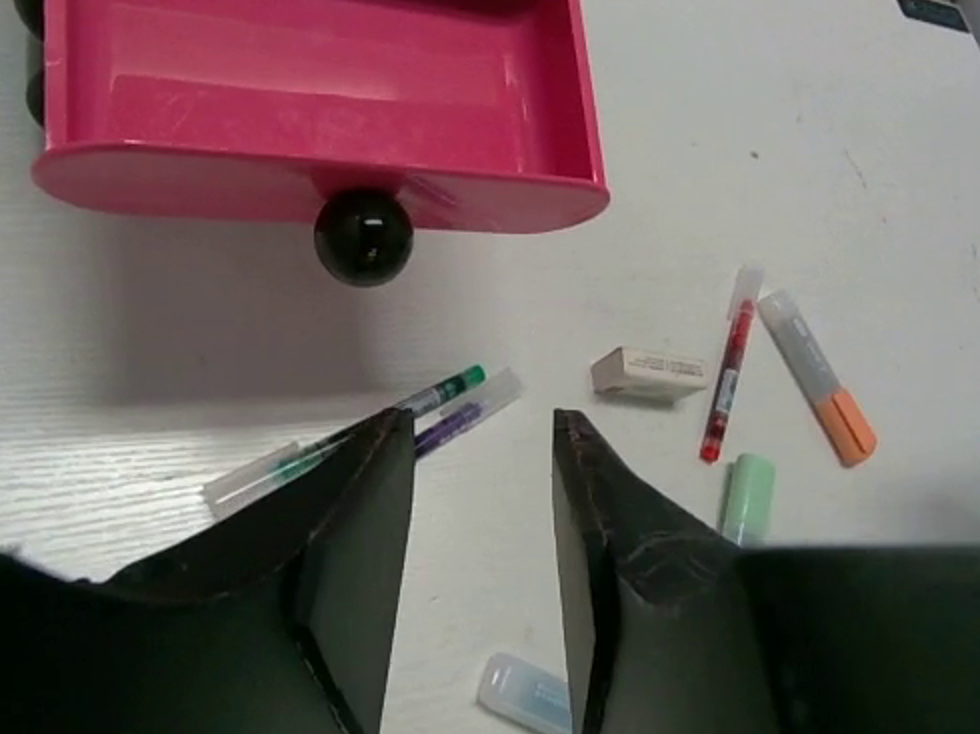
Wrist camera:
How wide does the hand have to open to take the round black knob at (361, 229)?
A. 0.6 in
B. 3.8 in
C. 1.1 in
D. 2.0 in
C
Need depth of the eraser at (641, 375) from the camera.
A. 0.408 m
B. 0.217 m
A
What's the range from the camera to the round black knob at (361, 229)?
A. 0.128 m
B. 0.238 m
B
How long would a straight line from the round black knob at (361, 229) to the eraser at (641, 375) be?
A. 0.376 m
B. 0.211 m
B
